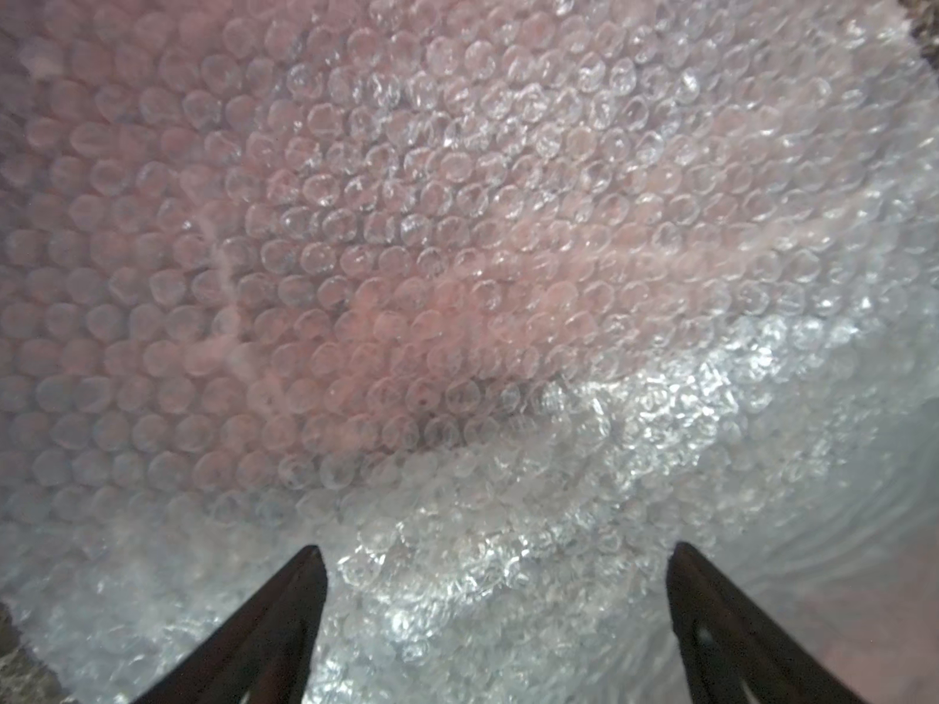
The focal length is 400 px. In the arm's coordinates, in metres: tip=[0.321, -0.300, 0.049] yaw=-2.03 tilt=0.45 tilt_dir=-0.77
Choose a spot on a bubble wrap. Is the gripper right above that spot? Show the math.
Bubble wrap: at (428, 244)
Spot straight below the gripper: (480, 505)
Error right in the picture ≈ -0.016 m
Error up in the picture ≈ 0.077 m
Picture right, in the arm's axes = (cos(yaw), sin(yaw)) = (cos(-2.03), sin(-2.03)) = (-0.443, -0.896)
Picture up, in the arm's axes = (-sin(yaw), cos(yaw)) = (0.896, -0.443)
Move = error right · picture right + error up · picture up = -0.016 · (-0.443, -0.896) + 0.077 · (0.896, -0.443) = (0.076, -0.020) m
New position = tip + move = (0.321, -0.300) + (0.076, -0.020) = (0.397, -0.320) m
Length of the move = √(0.076² + (-0.020)²) = 0.079 m
Lined up (within 0.02 m)? 0.079 ≥ 0.02, so no
